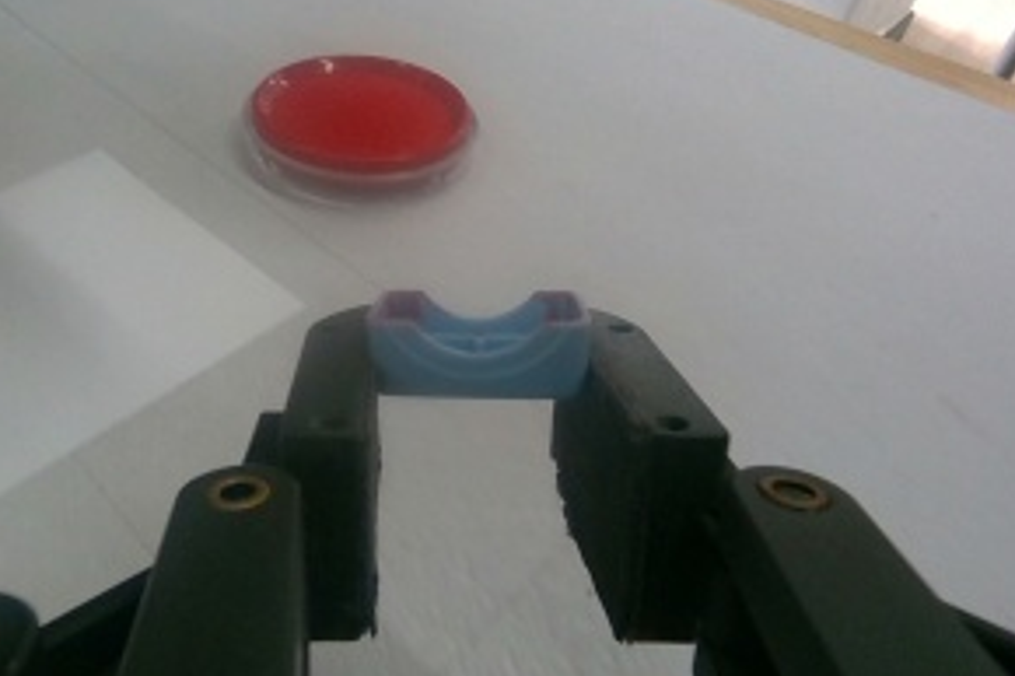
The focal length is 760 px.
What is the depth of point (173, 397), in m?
0.182
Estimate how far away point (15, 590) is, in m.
0.146
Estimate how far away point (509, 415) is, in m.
0.187
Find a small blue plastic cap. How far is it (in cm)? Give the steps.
Location: (474, 345)
Opposite edges: (369, 345), (589, 345)
Size in the image = 589 - 369 = 220 px
True size ≈ 2.3 cm
Distance = focal length · true size / size in the image = 760 · 2.3 / 220 = 7.9 cm
